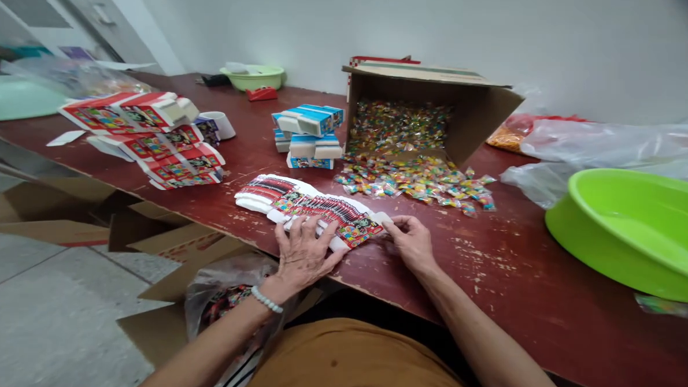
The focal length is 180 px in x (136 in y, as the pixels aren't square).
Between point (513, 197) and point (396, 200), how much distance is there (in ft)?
1.147

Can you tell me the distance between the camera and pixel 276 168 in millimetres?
557

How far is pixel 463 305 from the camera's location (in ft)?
0.797

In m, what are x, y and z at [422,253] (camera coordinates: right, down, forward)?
(0.123, 0.126, 0.283)

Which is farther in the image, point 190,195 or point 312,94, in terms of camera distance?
point 312,94

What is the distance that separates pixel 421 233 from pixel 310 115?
1.422 feet

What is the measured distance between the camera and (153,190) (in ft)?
1.619

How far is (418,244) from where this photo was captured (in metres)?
0.292

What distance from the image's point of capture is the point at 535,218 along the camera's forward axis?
443 mm

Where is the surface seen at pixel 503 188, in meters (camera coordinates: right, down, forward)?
(0.479, -0.020, 0.528)

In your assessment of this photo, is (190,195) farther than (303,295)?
No

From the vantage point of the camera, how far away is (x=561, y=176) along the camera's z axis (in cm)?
49.1

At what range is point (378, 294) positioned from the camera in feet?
1.001

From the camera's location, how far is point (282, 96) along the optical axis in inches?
44.27

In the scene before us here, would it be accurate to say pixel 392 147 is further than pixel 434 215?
Yes

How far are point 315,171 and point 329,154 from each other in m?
0.095

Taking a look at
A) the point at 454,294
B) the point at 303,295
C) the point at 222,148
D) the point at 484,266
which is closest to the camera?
the point at 454,294

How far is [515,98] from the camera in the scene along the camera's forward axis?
0.382m

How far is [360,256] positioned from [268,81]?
1.275 meters

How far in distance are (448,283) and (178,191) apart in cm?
65.0

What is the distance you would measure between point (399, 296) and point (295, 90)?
147.2 cm

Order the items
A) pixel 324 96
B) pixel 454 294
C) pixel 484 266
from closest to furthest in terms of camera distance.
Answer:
1. pixel 454 294
2. pixel 484 266
3. pixel 324 96

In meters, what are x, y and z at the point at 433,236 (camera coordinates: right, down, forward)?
(0.198, 0.125, 0.395)
